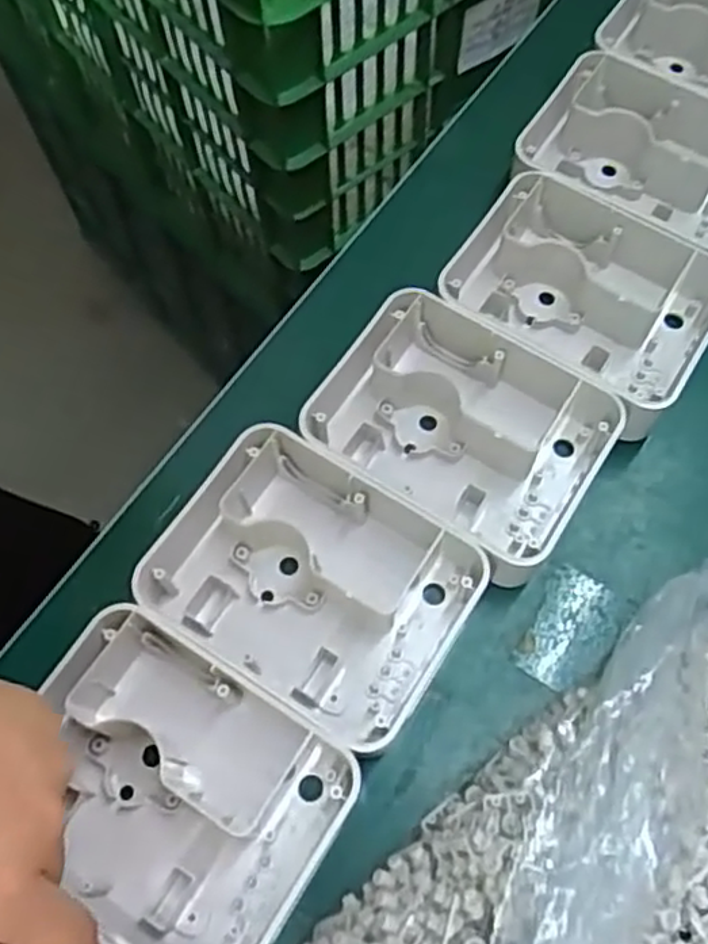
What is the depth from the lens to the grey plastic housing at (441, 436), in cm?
40.6
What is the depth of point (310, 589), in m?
0.352
